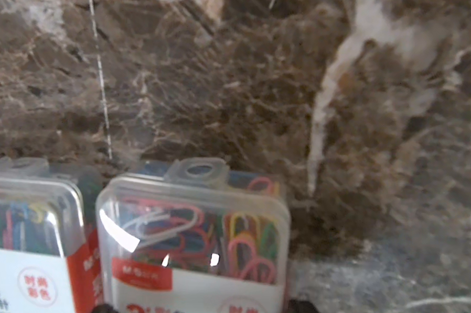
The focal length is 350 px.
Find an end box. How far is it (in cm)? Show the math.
Pixel: (194, 270)
Edge pixels: (104, 287), (286, 297)
Apparent size = √((286 − 104)² + (297 − 287)²) = 182 px
Physical size ≈ 5.0 cm
Distance = focal length × physical size / apparent size = 350 × 5.0 / 182 = 9.6 cm
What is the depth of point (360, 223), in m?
0.102
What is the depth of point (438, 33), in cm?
8.4
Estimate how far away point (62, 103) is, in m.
0.116
